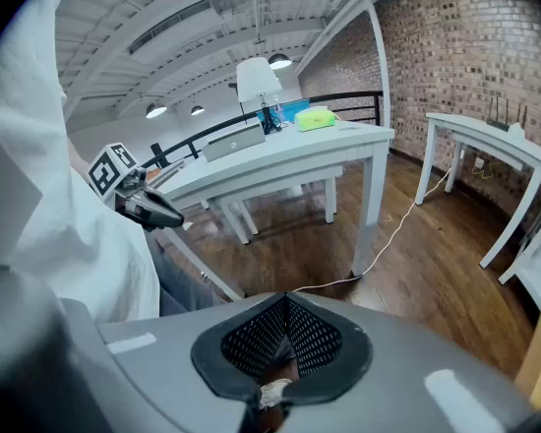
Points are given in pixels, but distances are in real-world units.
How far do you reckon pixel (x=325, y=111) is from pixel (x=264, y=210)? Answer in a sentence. The straight-line distance between pixel (x=325, y=111) and pixel (x=264, y=210) is 1.267m.
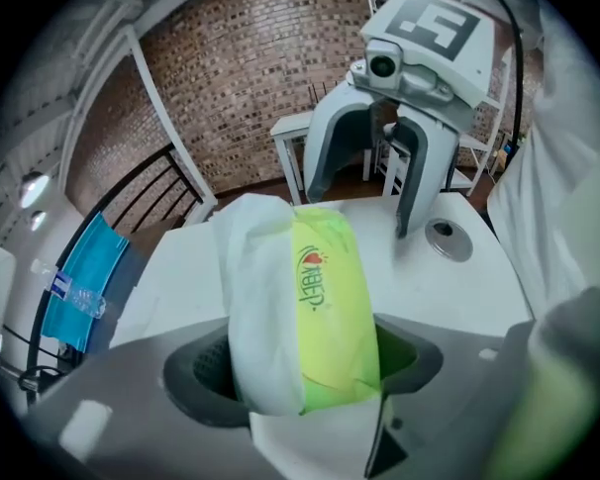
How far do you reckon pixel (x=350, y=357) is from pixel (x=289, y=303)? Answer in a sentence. The straight-line distance between pixel (x=350, y=357) and pixel (x=289, y=303) is 0.047m.
